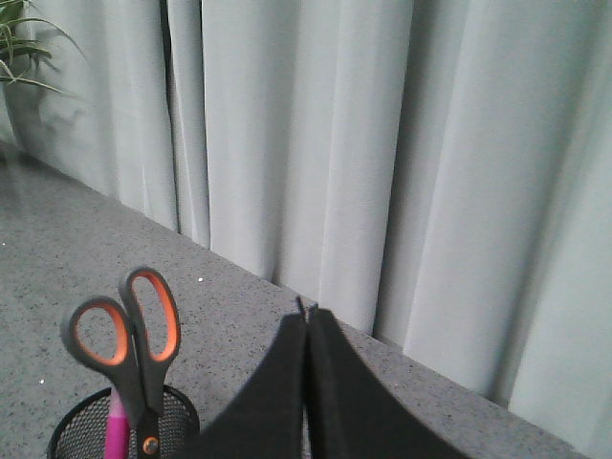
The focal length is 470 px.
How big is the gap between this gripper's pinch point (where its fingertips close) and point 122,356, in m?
0.223

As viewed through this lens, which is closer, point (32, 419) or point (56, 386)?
point (32, 419)

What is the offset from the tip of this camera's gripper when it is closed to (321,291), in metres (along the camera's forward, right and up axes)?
(0.454, 0.014, -0.056)

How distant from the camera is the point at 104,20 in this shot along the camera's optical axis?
0.671 metres

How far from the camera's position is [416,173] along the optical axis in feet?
1.564

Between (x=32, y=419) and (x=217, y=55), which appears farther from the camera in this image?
(x=217, y=55)

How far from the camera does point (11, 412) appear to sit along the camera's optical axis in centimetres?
40.7

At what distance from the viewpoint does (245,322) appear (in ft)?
1.756

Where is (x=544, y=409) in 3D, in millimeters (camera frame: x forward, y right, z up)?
(451, 224, -181)

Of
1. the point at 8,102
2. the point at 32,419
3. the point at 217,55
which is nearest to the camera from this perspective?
the point at 32,419

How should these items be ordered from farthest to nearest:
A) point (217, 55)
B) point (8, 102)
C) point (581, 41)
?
point (8, 102) > point (217, 55) > point (581, 41)

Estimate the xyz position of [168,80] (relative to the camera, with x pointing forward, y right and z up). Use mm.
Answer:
(630, -188, 186)

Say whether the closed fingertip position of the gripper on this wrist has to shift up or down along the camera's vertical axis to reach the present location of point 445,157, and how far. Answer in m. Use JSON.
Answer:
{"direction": "up", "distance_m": 0.087}

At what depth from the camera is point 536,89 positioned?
37.7cm

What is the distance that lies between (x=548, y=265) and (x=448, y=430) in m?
0.173

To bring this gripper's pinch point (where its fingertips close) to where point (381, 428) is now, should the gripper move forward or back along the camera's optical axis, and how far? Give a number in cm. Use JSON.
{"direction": "back", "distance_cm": 5.1}

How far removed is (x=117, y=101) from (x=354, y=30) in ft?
1.468

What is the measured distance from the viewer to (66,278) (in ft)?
1.930

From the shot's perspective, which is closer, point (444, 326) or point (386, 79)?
point (386, 79)

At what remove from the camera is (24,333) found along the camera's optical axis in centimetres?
49.8

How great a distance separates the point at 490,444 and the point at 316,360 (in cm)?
40.1

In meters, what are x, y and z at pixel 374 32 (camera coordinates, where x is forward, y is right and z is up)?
(0.414, 0.057, 0.164)

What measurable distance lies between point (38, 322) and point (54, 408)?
0.435 ft

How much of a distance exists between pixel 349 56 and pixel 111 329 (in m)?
0.377

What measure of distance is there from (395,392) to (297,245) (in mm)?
227

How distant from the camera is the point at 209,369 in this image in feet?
1.539

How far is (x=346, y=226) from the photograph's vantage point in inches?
19.89
